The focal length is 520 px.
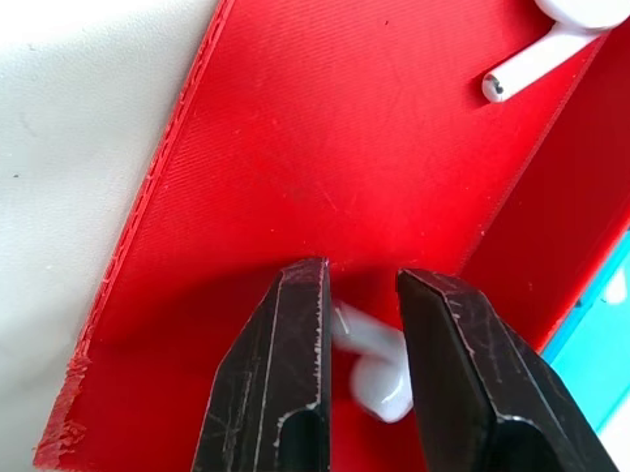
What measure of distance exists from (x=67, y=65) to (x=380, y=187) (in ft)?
0.199

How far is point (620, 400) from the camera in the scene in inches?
5.82

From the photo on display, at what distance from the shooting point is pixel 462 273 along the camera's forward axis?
11.2 centimetres

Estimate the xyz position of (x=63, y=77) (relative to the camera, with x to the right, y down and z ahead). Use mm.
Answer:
(-42, -27, 88)

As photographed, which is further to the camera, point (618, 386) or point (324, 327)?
point (618, 386)

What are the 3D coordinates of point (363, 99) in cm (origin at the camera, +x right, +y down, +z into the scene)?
(0.9, -2.6, 9.8)

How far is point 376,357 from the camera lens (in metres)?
0.105

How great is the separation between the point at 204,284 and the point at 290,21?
5.1cm

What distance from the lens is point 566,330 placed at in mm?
97

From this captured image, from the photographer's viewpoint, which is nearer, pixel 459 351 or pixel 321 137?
pixel 459 351

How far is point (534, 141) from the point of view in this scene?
0.105m

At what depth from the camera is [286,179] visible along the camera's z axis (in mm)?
100

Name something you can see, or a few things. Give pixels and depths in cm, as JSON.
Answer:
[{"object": "earbud", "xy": [375, 378], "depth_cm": 10.4}, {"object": "red tray", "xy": [308, 133], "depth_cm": 9.7}]

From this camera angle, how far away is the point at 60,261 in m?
0.097

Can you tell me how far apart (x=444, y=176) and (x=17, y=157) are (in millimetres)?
79

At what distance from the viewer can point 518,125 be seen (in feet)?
0.335

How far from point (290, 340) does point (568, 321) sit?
2.37 inches

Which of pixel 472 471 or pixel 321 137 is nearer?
pixel 472 471
